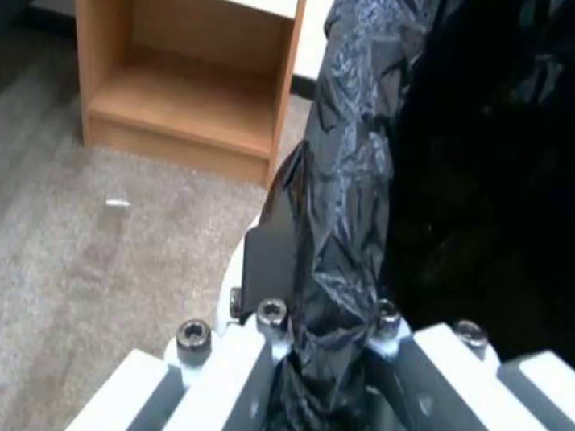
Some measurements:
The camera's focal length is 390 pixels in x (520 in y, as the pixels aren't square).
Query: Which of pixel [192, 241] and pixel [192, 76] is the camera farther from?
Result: Pixel [192, 76].
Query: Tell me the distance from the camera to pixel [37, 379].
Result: 47.0 centimeters.
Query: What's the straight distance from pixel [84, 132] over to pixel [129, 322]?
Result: 36.3 centimeters.
